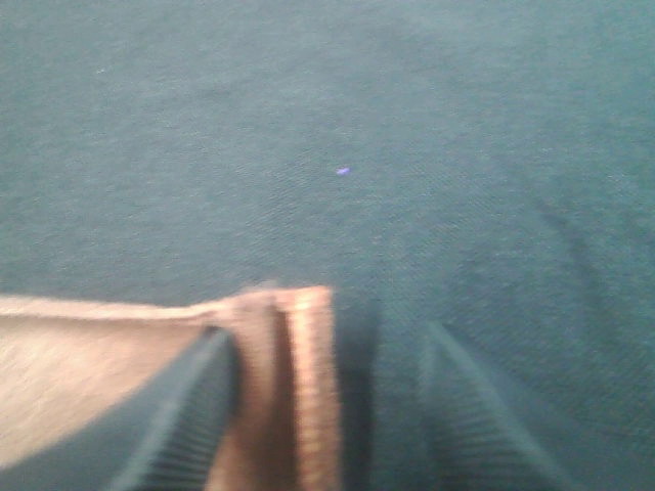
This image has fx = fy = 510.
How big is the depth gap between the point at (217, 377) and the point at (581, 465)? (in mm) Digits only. 35
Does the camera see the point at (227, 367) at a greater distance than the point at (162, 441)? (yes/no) Yes.
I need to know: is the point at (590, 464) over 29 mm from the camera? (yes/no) Yes.
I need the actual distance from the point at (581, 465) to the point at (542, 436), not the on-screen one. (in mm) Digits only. 8
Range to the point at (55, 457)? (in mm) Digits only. 67
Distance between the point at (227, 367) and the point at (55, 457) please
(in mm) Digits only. 44
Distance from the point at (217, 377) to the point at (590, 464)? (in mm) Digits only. 65
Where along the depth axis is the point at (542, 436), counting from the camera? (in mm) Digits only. 73
